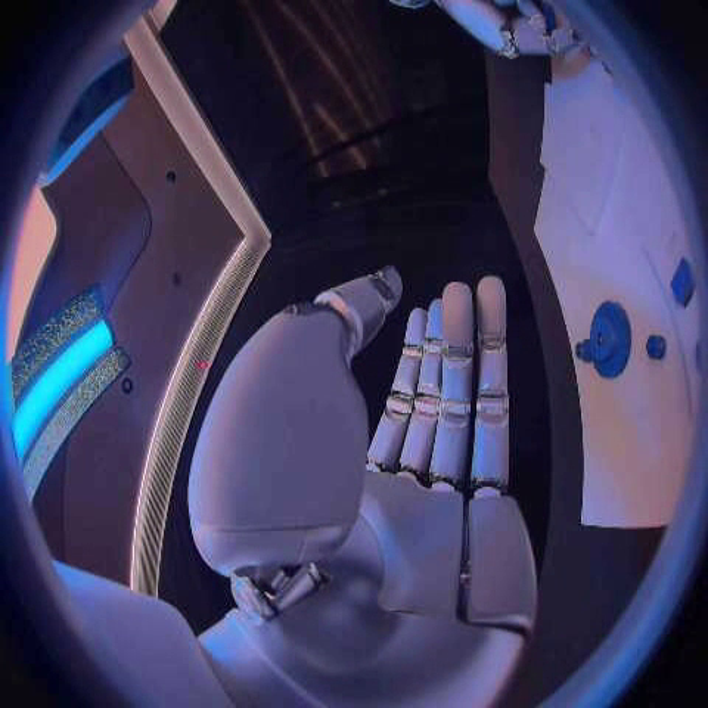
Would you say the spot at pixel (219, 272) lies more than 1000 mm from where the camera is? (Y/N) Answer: Y
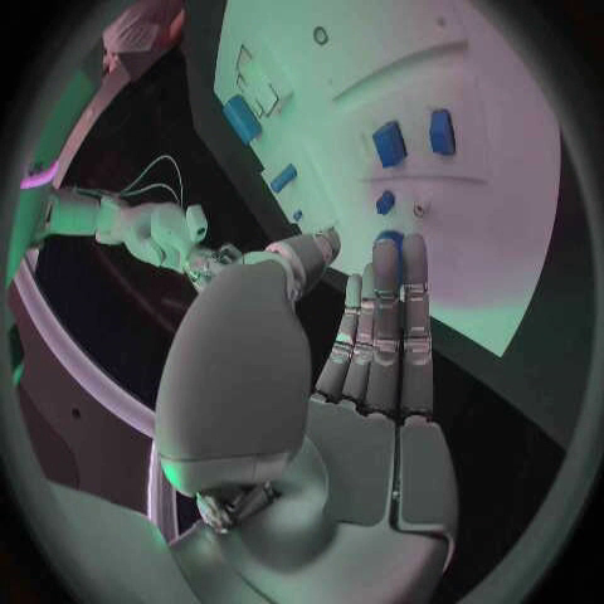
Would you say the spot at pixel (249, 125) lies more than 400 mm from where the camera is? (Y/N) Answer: N
